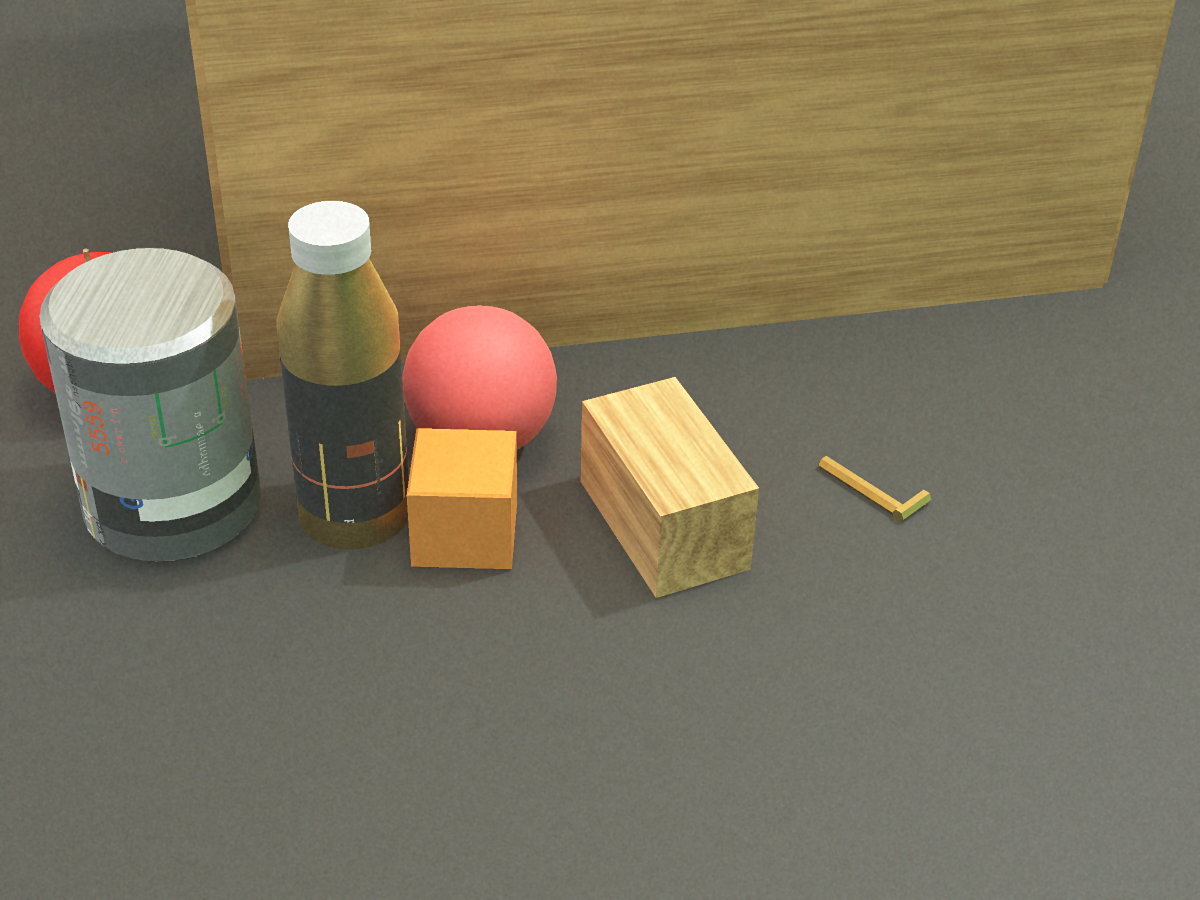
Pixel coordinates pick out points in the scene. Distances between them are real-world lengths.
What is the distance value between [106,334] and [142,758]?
158mm

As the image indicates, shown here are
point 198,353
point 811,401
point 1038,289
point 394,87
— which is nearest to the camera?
point 198,353

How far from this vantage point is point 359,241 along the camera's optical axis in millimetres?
684

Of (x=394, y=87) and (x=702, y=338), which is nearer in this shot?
(x=394, y=87)

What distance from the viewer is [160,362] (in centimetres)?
69.0

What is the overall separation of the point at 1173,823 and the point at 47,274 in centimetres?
51.6

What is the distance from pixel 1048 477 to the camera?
0.810 m

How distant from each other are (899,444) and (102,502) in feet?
1.130

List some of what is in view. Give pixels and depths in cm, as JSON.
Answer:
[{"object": "ball", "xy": [480, 374], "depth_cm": 76.5}, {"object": "hex key", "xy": [874, 492], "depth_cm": 79.2}]

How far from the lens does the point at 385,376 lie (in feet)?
2.358

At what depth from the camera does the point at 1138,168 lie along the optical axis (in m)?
1.006

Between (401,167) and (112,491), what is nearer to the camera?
(112,491)

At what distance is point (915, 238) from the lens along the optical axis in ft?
2.874

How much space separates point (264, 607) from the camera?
740 millimetres

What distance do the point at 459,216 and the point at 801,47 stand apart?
16.6cm

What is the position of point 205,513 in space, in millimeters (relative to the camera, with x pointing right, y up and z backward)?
(-159, -26, -745)

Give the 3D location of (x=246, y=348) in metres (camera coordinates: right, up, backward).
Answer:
(-0.161, 0.046, -0.839)

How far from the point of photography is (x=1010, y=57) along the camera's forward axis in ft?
2.694
